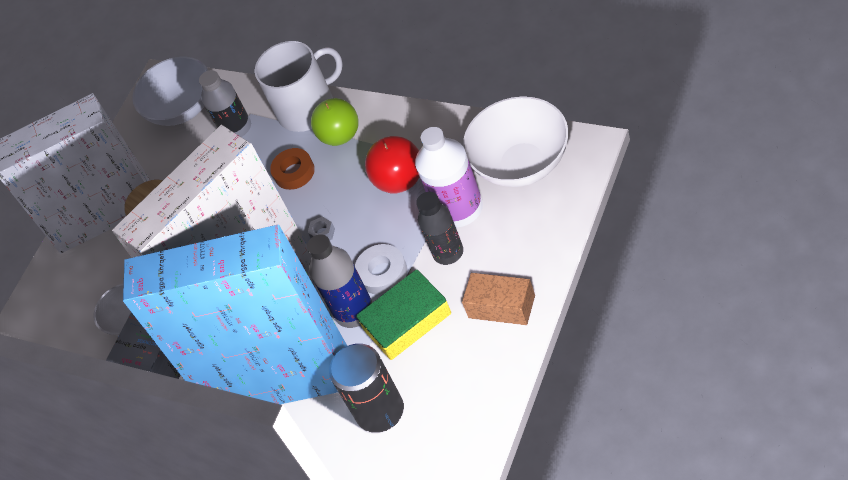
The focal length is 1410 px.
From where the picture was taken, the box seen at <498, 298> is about 6.0 ft away.
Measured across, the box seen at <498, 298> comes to 0.2 ft.
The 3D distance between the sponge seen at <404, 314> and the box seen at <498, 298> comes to 0.4 ft.
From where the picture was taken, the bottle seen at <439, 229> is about 6.1 ft away.
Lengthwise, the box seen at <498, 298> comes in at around 0.3 ft.
